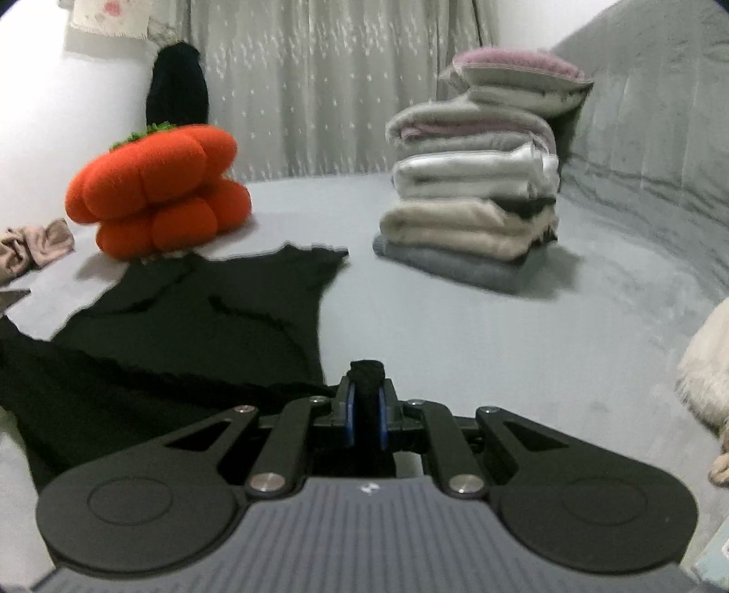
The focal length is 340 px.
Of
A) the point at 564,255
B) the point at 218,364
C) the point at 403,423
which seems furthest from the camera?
the point at 564,255

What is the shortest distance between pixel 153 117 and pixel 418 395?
2767mm

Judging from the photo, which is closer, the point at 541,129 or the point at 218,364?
the point at 218,364

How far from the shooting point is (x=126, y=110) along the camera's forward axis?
172.4 centimetres

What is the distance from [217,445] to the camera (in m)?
0.065

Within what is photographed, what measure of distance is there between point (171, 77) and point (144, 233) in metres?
2.301

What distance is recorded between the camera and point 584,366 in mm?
207

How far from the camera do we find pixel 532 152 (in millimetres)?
280

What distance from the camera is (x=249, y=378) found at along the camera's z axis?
0.220m

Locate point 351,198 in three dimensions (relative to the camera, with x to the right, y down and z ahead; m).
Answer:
(-0.040, -0.270, 0.851)

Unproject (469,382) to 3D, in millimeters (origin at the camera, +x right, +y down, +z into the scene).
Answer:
(68, 52, 212)

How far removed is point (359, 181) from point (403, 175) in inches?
33.07

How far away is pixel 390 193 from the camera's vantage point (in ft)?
2.940

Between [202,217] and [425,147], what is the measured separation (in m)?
0.631

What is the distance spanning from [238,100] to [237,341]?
253.1 centimetres

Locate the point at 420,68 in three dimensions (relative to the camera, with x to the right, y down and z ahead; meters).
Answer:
(0.363, -1.592, 1.886)

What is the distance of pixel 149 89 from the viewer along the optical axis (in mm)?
1877

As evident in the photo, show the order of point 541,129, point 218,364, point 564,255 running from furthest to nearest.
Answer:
1. point 541,129
2. point 564,255
3. point 218,364

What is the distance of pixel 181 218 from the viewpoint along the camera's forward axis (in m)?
0.518

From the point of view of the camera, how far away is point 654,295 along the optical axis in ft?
0.915

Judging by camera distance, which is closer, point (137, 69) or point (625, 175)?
point (625, 175)

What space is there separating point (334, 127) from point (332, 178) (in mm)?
1082
